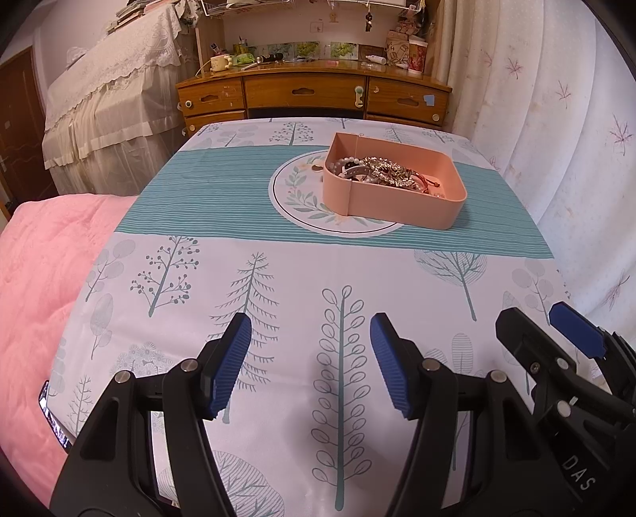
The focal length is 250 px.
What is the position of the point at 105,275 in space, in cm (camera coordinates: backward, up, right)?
(-22.7, -3.2, -26.0)

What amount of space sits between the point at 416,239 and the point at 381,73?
823 millimetres

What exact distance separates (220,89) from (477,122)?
99.5 centimetres

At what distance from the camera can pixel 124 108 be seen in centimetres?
77.4

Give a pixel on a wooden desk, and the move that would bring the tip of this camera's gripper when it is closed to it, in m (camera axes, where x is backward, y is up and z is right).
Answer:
[314, 94], offset (-0.698, 0.655, 0.010)

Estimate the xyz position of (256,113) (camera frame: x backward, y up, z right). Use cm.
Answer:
(-91.6, 58.7, -24.0)

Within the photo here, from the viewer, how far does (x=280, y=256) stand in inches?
9.61

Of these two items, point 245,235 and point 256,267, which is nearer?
point 256,267

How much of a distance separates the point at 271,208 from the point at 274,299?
12.3 cm

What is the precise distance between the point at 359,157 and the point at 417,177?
0.309ft

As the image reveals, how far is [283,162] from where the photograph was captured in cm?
36.4

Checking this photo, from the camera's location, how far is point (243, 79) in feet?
2.601

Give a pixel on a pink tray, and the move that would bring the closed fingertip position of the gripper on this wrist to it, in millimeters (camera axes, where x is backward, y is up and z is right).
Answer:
[398,207], offset (-127, 83, 95)

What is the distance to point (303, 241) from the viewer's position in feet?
0.841

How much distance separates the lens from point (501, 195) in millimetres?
327

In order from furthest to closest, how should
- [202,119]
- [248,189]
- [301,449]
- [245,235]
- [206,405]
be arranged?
[202,119] > [248,189] > [245,235] > [301,449] > [206,405]

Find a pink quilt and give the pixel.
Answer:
[36,286]

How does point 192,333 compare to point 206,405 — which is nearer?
point 206,405

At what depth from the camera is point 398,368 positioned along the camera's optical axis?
75 mm

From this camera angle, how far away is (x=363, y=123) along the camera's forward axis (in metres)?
0.485
